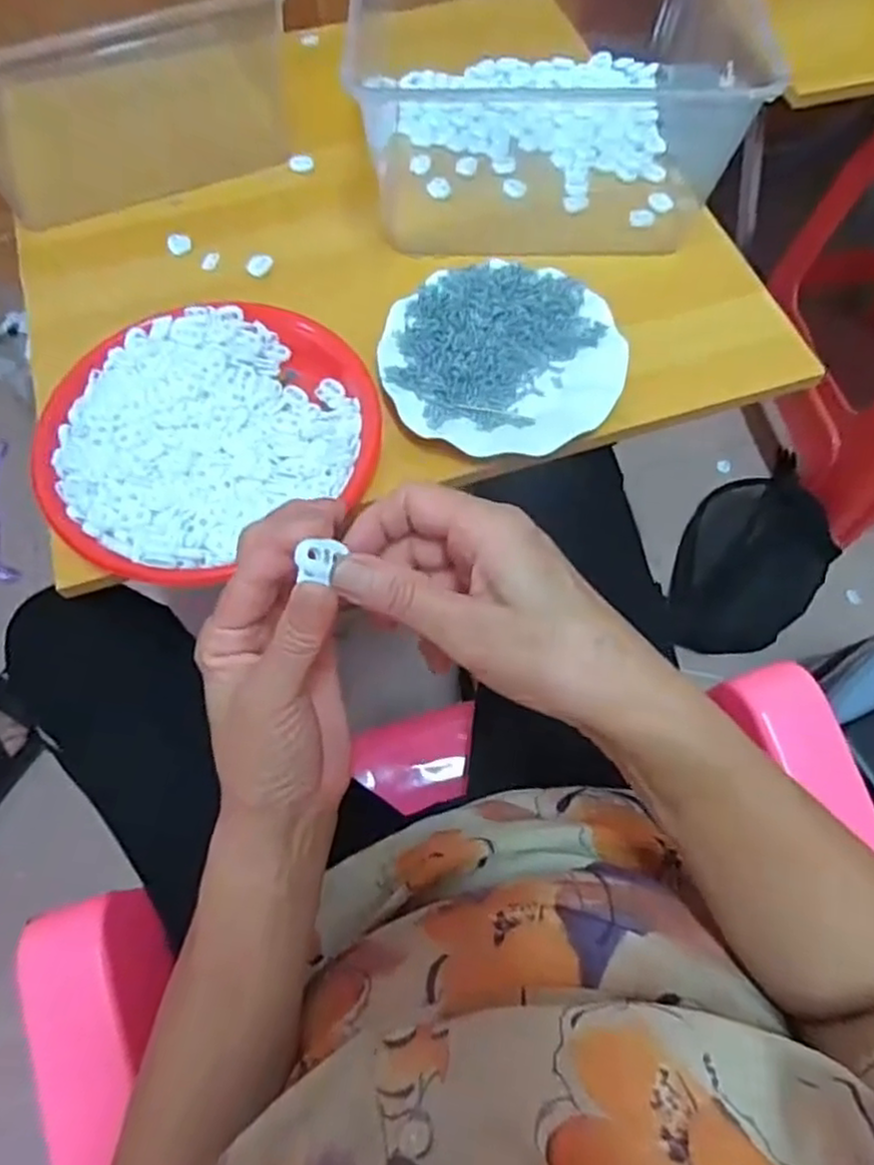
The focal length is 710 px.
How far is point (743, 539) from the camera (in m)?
0.98
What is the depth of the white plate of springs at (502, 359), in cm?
54.6
